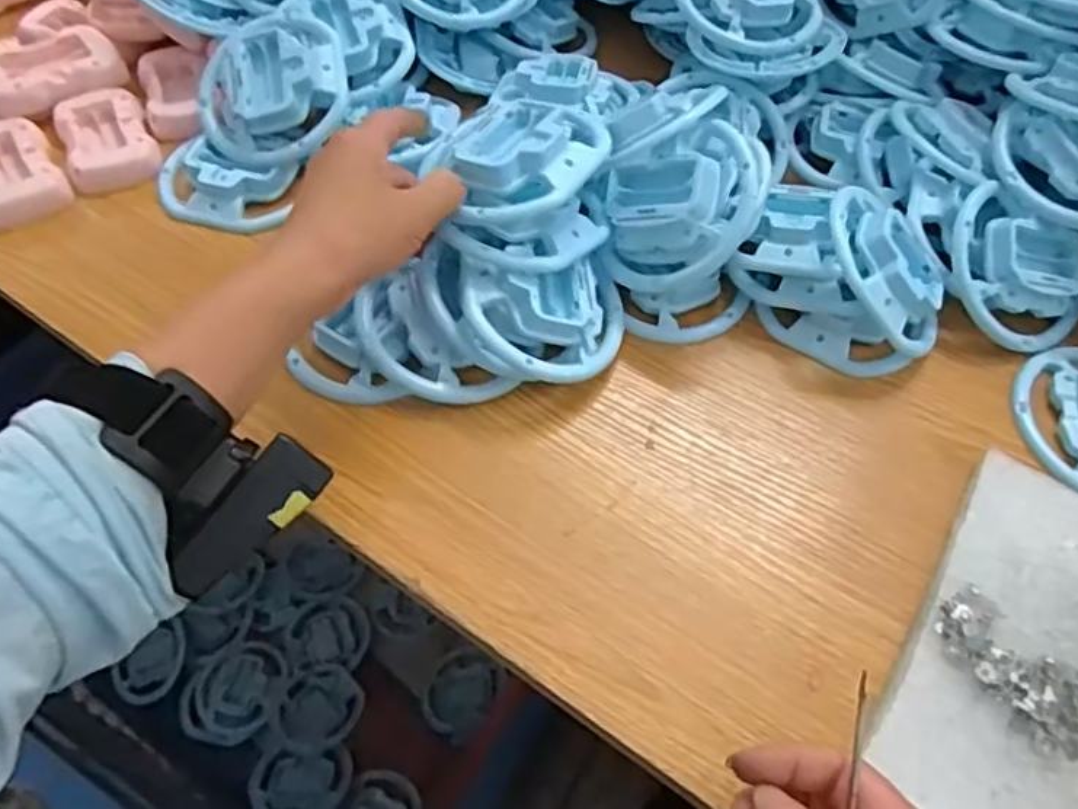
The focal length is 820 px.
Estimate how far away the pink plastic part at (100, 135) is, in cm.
53.2
